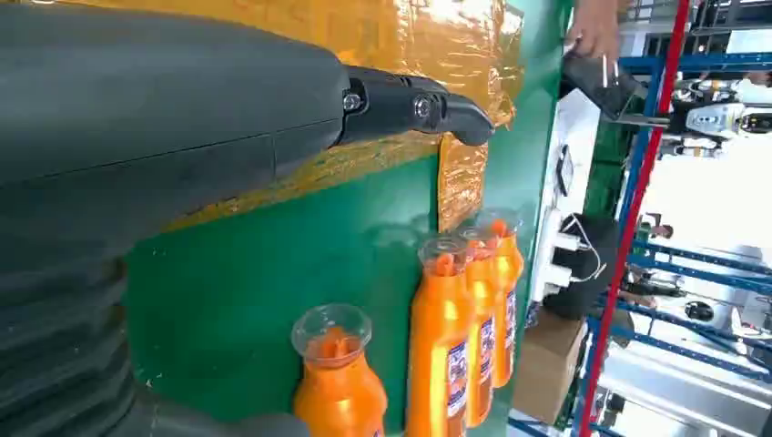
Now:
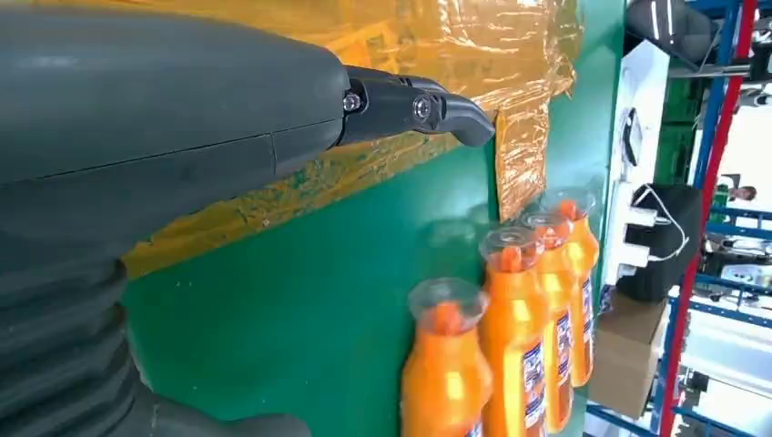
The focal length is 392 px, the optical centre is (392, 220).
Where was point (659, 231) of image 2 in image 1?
[582, 256]
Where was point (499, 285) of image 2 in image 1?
[433, 286]
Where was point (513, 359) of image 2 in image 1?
[440, 352]
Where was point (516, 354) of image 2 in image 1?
[443, 349]
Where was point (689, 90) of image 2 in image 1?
[620, 135]
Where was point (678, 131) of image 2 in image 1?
[609, 170]
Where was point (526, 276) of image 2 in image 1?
[456, 280]
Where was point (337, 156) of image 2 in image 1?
hidden
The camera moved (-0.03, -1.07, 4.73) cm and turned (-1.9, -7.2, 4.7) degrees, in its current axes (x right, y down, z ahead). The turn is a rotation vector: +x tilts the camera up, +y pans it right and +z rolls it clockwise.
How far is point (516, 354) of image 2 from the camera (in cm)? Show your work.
Same point in image 1: (443, 349)
Lens distortion: small
Without the rotation = (443, 349) rotated by (1.9, 7.2, -4.7) degrees = (504, 331)
Disparity in y = 331 - 354 = -23 px
Pixels from centre = 331 - 220 = 111 px
Depth = (focal length · move down - pixels from centre · move ahead) / disparity = (392 · (-1.07) - 111 · 4.73) / (-23) = (-419.44 - 525.03) / (-23) = -944.47 / (-23) = 41.1 cm
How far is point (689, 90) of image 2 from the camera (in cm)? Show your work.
Same point in image 1: (620, 135)
Lens distortion: small
Without the rotation = (620, 135) rotated by (1.9, 7.2, -4.7) degrees = (685, 91)
Disparity in x = 685 - 689 = -4 px, too small to triangulate
Estimated depth ≈ 247.2 cm
